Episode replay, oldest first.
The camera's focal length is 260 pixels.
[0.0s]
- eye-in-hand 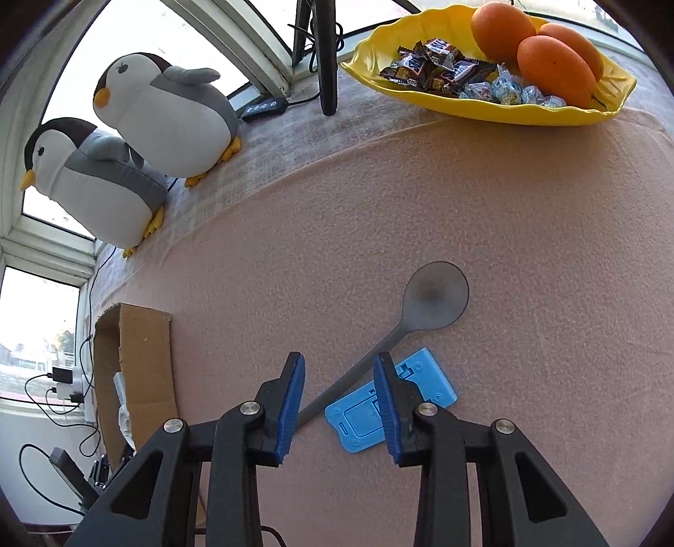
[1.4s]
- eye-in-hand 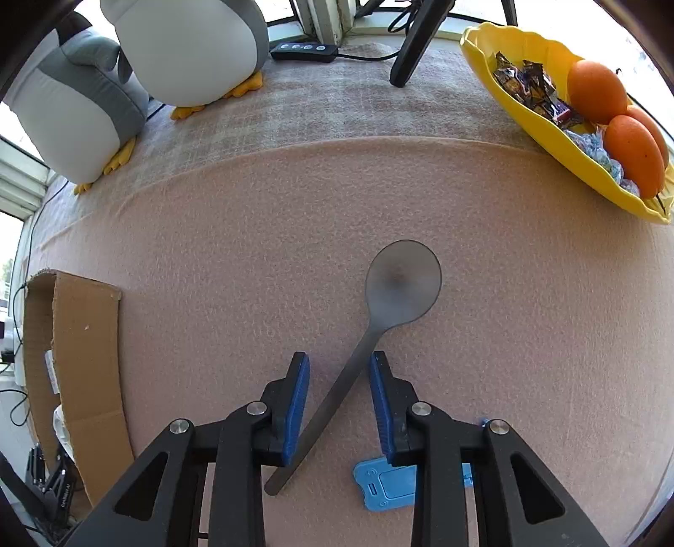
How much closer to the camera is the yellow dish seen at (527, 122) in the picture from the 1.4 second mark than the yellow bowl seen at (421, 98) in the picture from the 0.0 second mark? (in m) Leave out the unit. 0.028
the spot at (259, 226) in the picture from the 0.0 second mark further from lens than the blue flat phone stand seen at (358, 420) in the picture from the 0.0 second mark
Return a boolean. True
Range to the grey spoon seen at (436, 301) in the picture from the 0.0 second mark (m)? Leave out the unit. 0.144
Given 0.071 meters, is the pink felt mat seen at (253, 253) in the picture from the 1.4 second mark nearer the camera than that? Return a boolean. False
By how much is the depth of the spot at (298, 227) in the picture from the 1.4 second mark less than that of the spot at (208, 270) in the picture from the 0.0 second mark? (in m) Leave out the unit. 0.094
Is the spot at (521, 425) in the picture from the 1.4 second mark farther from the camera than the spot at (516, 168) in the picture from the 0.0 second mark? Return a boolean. False
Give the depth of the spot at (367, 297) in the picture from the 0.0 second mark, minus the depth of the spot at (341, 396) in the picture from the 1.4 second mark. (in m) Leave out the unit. 0.040
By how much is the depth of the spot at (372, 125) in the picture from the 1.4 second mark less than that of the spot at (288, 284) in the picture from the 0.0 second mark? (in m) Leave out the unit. 0.042
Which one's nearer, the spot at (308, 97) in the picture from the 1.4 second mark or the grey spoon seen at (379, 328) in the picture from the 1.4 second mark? grey spoon seen at (379, 328) in the picture from the 1.4 second mark
